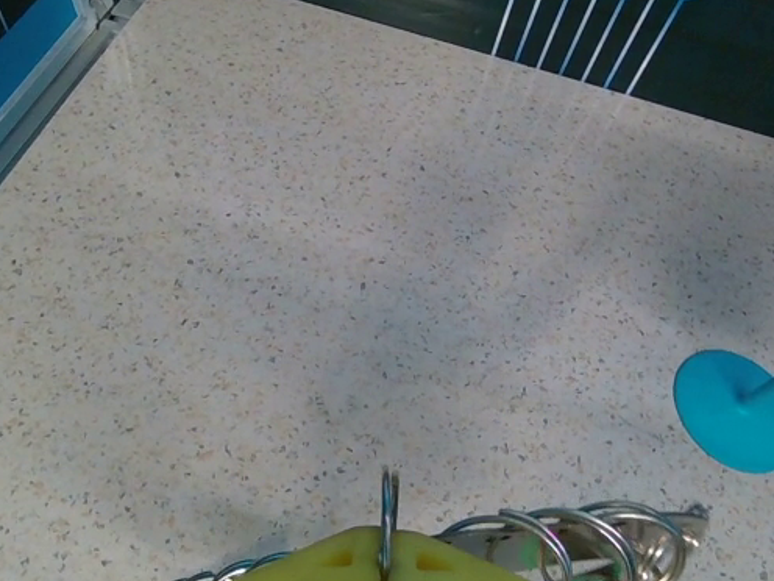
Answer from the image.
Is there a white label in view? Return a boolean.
False
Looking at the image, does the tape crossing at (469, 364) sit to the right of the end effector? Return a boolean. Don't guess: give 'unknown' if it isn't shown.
unknown
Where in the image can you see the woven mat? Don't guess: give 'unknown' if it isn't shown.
unknown
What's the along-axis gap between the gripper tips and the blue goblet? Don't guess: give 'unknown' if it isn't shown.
About 22.4 centimetres.
